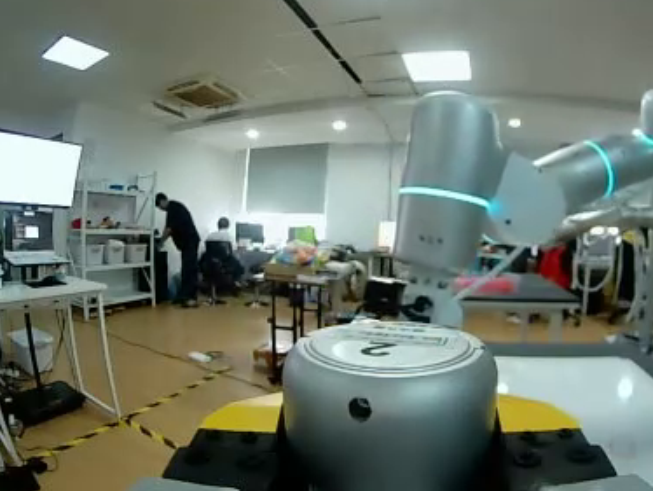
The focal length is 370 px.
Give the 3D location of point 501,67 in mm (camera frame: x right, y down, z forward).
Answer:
(1604, -1718, 2932)

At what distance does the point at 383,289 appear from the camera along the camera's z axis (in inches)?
15.30

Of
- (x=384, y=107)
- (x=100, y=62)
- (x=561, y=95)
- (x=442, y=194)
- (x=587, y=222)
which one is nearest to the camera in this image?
(x=442, y=194)

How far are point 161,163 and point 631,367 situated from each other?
556.2 cm

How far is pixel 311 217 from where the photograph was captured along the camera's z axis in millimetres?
5357

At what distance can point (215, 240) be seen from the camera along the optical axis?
5371 millimetres

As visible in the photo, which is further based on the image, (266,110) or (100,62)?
(266,110)

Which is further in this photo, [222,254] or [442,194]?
[222,254]

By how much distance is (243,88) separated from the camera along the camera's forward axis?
3870mm

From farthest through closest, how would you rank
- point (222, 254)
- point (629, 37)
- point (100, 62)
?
1. point (222, 254)
2. point (100, 62)
3. point (629, 37)

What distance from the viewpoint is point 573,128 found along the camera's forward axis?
3879mm

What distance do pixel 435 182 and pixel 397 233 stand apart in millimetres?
68

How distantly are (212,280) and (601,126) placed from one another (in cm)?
570.3

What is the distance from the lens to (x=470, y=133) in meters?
0.341

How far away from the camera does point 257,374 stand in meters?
2.560

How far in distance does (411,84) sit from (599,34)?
2.070m

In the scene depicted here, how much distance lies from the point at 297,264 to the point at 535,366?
1.888m

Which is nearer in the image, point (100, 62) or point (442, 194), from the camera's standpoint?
point (442, 194)

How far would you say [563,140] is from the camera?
4352mm

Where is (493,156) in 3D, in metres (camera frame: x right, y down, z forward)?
(0.176, -0.097, 0.359)

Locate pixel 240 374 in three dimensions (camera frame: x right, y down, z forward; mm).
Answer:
(-652, 925, 2527)

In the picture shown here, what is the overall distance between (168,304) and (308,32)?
3.712 meters

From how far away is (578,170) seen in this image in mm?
365
